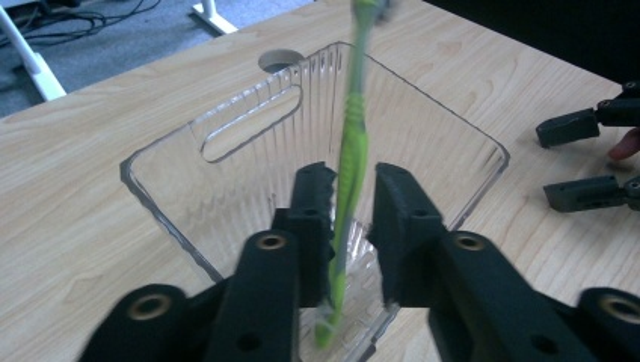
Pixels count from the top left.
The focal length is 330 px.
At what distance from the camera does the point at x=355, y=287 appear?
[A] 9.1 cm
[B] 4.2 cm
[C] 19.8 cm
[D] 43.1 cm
C

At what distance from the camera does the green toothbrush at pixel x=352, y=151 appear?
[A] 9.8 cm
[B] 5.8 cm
A

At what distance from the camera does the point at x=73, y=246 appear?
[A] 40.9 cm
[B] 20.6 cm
B

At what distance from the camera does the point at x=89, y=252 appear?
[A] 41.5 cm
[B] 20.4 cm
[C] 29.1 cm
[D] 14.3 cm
B

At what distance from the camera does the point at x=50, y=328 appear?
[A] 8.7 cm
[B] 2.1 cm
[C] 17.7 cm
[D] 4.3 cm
C

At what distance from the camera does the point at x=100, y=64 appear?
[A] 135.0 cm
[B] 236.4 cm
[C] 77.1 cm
A

